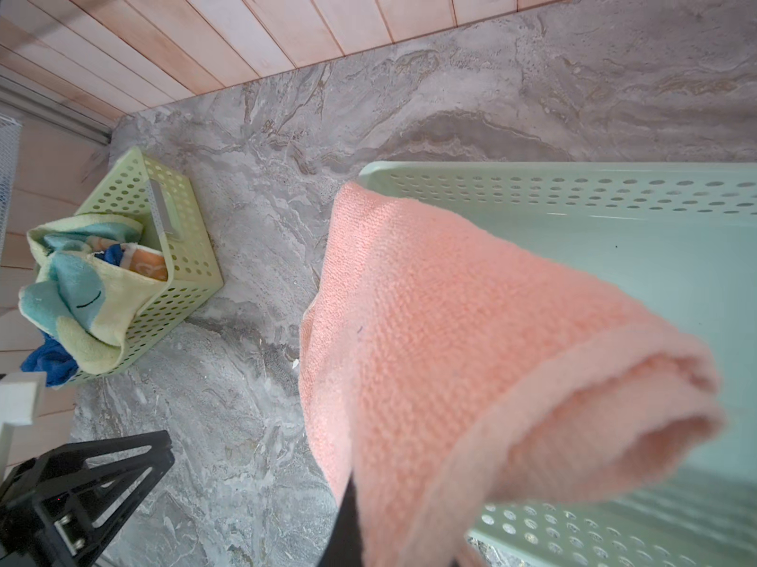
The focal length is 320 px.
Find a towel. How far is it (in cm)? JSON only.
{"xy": [82, 302], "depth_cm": 41.1}
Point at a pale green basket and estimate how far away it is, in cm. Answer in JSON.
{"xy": [729, 244], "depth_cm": 24.5}
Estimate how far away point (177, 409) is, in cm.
46.7
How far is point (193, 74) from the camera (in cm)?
47.9
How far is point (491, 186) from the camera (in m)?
0.263
